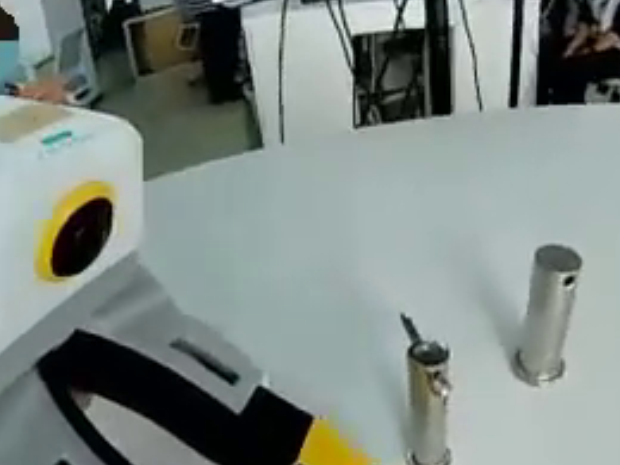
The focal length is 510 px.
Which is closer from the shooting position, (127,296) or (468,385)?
(127,296)

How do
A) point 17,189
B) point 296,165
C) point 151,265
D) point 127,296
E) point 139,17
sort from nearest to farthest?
1. point 17,189
2. point 127,296
3. point 151,265
4. point 296,165
5. point 139,17

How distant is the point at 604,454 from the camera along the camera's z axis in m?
0.166

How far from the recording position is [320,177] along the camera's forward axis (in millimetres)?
419

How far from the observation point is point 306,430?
0.156 metres

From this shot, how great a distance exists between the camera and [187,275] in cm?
32.8

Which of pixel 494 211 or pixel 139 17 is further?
pixel 139 17

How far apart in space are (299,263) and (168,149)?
105.66 inches

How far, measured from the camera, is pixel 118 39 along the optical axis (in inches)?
173.53

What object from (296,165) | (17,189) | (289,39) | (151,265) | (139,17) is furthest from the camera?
(139,17)

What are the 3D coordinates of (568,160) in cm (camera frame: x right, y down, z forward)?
(22.1, -7.2, 39.9)

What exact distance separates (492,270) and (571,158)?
19.4 cm

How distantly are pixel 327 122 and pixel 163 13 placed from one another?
10.067 ft

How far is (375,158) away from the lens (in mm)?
439

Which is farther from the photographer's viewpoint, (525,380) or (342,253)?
(342,253)

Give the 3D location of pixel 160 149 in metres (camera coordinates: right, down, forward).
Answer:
(-0.867, -0.510, 2.839)

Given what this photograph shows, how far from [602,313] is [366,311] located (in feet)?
0.426

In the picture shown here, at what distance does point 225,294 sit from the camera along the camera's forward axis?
30.2 cm

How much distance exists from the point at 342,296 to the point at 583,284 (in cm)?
13.9

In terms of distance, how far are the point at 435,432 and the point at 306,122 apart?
6.362ft

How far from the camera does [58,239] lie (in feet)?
0.361

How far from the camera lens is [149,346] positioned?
156mm

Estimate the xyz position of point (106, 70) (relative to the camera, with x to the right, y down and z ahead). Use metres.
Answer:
(-1.989, -1.645, 4.468)
